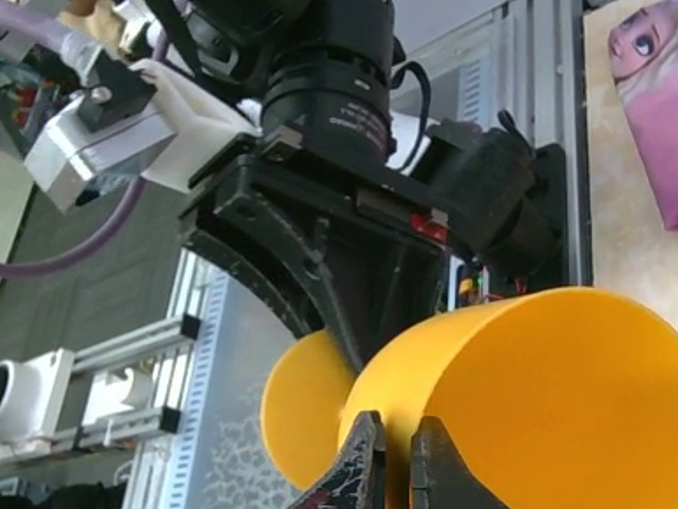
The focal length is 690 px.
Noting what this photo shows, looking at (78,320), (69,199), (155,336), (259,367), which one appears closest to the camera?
(69,199)

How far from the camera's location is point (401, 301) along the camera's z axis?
288mm

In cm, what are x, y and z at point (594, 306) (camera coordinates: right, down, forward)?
(5.8, 1.2, 15.1)

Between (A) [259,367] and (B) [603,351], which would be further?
(A) [259,367]

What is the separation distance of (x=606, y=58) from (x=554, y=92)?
0.177ft

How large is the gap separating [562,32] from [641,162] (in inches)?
7.47

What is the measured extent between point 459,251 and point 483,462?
0.33 meters

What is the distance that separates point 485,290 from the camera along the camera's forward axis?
23.05 inches

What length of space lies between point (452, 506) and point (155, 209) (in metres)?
3.03

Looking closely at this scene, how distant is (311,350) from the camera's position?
27.3 centimetres

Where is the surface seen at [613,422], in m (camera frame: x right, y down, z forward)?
(0.070, 0.042, 0.165)

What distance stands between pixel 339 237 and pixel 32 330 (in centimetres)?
346.0

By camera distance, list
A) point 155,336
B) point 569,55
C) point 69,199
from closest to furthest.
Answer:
point 69,199 → point 569,55 → point 155,336

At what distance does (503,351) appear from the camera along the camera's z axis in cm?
16.2

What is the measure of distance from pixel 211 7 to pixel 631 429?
0.22 metres

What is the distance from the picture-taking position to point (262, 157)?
0.26m

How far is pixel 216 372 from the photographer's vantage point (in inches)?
31.64

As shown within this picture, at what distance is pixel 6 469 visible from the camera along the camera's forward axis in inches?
41.13

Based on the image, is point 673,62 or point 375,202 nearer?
point 375,202

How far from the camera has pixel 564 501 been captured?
6.54 inches

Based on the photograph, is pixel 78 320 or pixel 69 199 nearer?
pixel 69 199

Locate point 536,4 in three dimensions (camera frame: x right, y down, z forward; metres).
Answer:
(0.201, -0.253, 0.704)

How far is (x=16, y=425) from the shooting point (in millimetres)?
974
